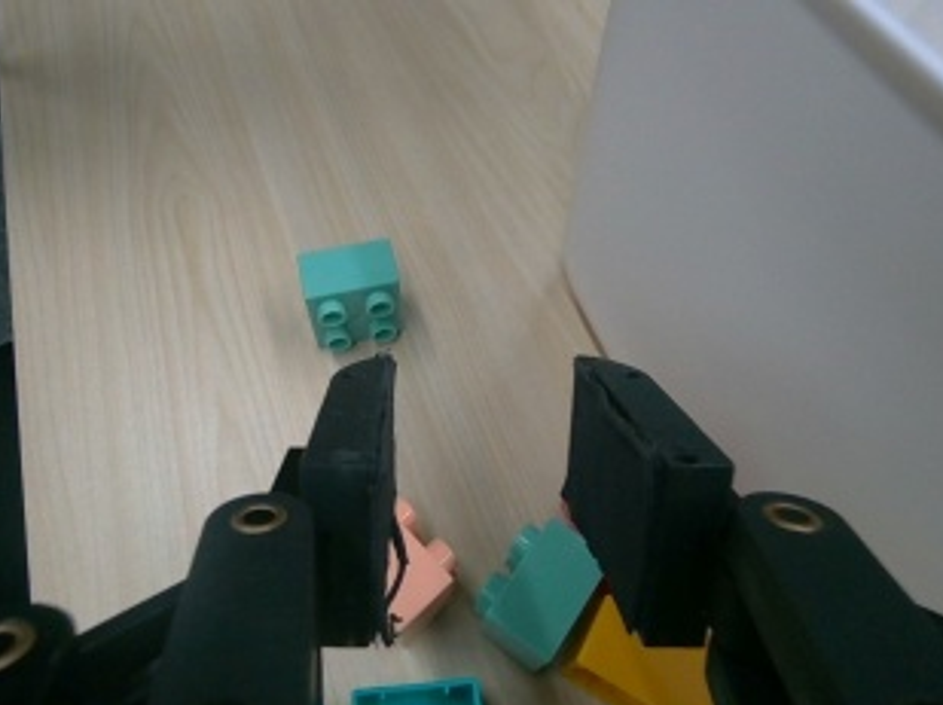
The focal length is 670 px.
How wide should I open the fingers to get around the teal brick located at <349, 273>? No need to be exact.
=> 3 cm.
